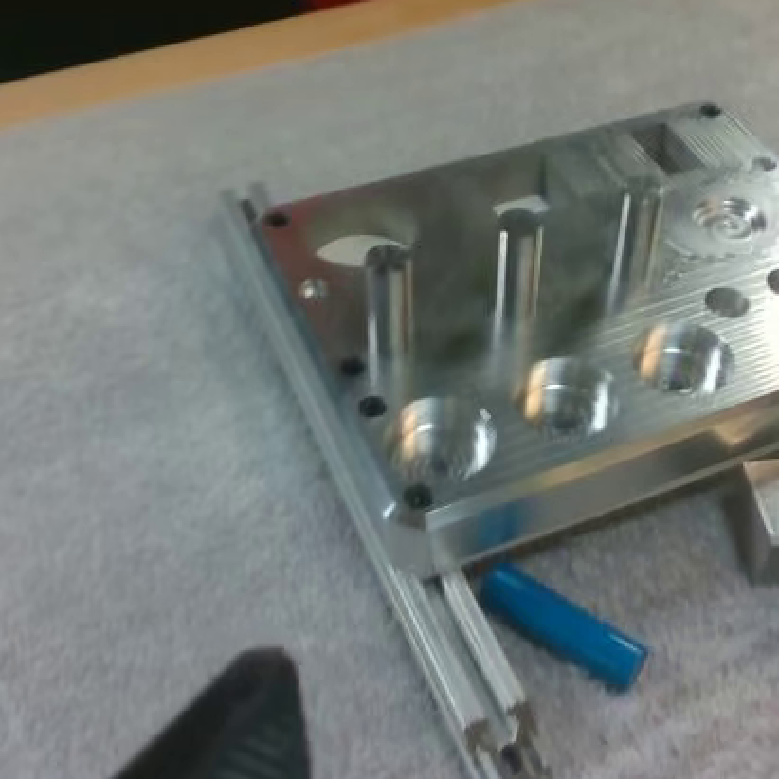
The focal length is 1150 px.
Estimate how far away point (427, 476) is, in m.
0.41
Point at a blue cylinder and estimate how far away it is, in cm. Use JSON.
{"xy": [522, 601], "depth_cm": 42.8}
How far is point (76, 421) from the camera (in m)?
0.50
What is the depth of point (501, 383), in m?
0.44
